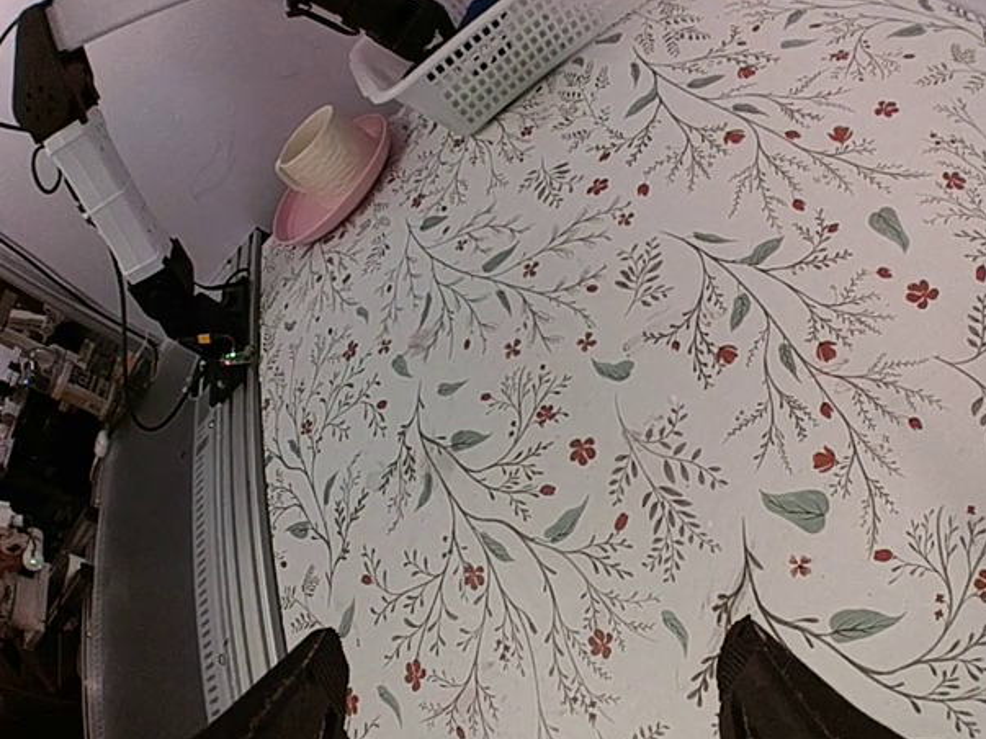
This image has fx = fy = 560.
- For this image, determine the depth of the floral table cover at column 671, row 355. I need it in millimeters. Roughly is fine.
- The distance from the camera to the floral table cover comes out to 298 mm.
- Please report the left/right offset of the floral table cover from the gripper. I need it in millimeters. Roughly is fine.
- Measured left/right from the fingertips, the floral table cover sits 79 mm to the right.
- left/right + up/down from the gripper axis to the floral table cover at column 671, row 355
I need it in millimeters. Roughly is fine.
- The alignment correction needed for the floral table cover at column 671, row 355 in the tool frame is 79 mm to the right and 31 mm down.
